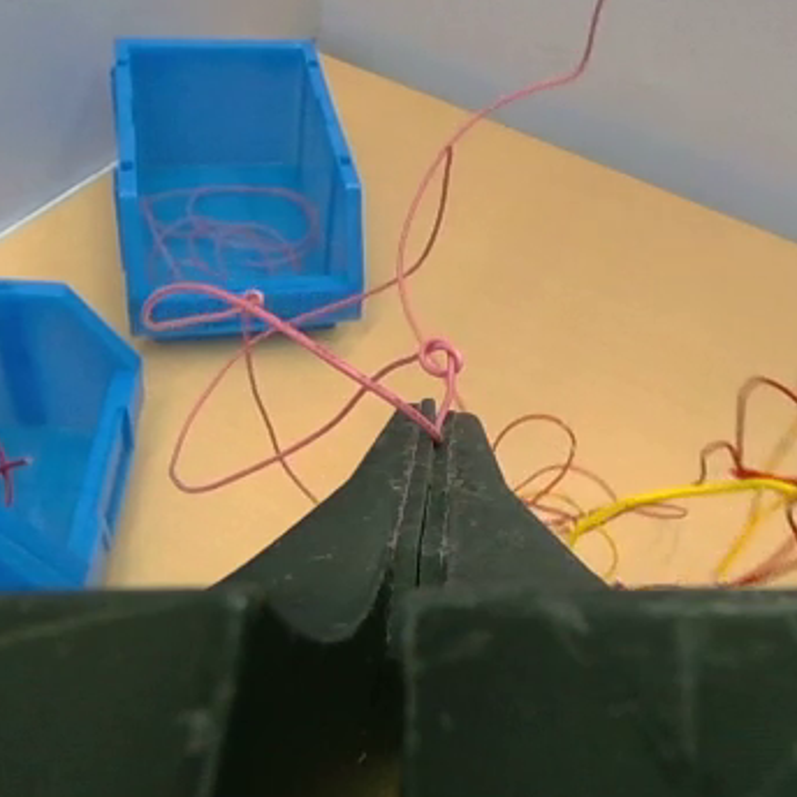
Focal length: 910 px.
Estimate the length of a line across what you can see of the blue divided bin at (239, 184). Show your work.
Physical span ≈ 15.2 cm
Opposite edges: (115, 188), (358, 178)
Span in the image = √((358 − 115)² + (188 − 178)²) = 243 px
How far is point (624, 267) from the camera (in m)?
0.765
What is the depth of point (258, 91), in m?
0.733
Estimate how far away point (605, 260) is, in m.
0.769
